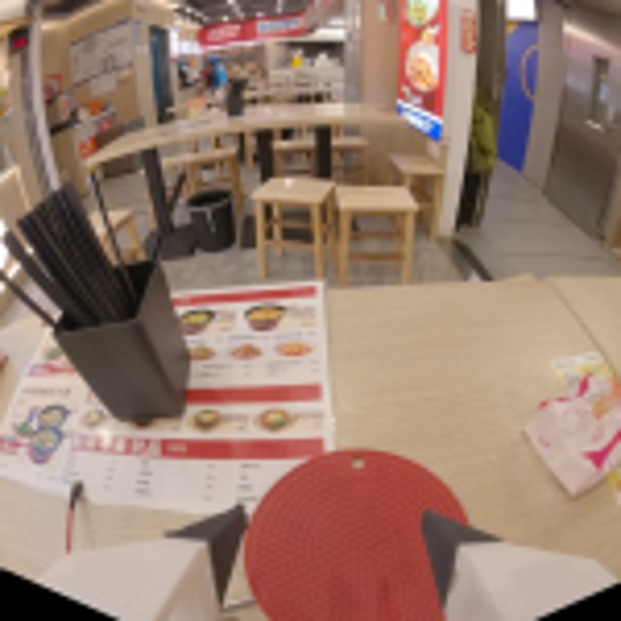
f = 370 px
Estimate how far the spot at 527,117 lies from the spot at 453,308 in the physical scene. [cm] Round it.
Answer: 388 cm
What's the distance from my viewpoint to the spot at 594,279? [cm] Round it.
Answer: 48 cm
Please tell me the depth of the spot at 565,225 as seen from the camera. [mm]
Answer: 2366 mm
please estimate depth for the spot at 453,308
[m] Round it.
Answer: 0.43 m
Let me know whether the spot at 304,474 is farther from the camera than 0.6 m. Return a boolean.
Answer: false
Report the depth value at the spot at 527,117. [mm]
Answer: 2912 mm
